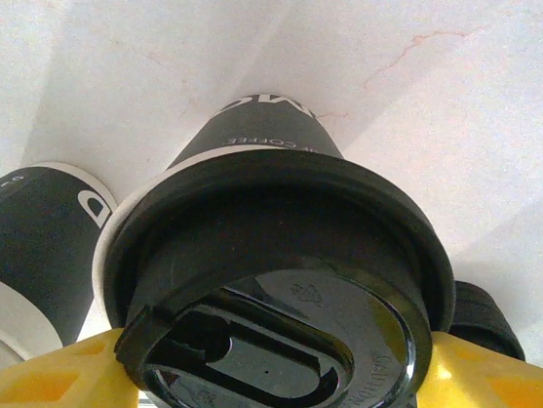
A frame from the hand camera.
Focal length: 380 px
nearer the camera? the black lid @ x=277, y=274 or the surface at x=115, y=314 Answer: the black lid @ x=277, y=274
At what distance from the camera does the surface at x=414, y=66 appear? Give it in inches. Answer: 7 inches
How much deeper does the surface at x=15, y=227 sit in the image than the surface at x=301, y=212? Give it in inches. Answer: 3 inches
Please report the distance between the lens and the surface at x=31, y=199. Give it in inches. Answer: 7 inches
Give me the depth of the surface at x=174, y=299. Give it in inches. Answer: 3 inches
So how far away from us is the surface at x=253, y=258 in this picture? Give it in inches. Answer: 3 inches
